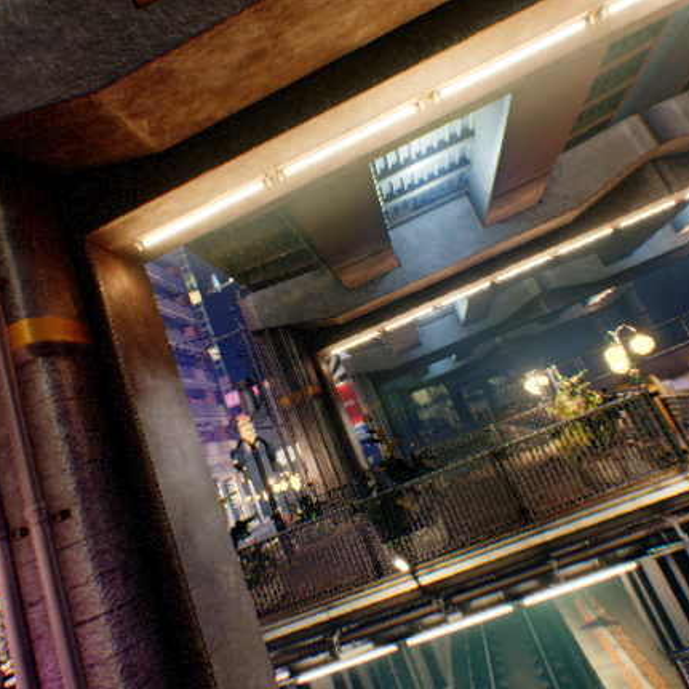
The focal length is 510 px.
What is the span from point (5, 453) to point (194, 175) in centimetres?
423

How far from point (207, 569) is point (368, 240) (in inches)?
437

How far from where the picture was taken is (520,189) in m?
16.6

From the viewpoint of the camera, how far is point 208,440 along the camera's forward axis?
42.7 meters

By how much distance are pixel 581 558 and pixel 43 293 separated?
29.1ft

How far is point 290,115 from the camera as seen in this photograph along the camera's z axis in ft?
22.1

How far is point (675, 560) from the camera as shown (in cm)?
1027

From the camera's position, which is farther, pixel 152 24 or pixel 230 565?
pixel 230 565

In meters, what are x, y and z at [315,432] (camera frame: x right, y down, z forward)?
(-1.14, 3.26, 19.49)

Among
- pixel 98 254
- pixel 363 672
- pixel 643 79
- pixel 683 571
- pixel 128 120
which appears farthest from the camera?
pixel 643 79

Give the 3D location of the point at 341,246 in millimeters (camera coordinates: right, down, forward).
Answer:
(-128, -2962, 15207)

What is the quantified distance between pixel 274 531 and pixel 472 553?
23383 mm

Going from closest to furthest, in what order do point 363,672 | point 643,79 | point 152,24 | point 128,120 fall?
point 152,24 < point 128,120 < point 363,672 < point 643,79

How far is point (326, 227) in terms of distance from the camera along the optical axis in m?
13.5

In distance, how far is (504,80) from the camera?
7.64 m

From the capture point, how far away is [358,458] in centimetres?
2001

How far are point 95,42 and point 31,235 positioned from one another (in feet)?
8.36

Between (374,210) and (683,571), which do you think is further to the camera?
(374,210)

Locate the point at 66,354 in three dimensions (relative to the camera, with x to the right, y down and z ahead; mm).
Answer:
(-3502, 107, 6248)

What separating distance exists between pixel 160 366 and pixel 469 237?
45.9ft

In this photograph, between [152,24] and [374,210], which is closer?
[152,24]

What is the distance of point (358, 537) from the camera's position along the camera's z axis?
8768 millimetres

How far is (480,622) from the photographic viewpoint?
24.6 metres
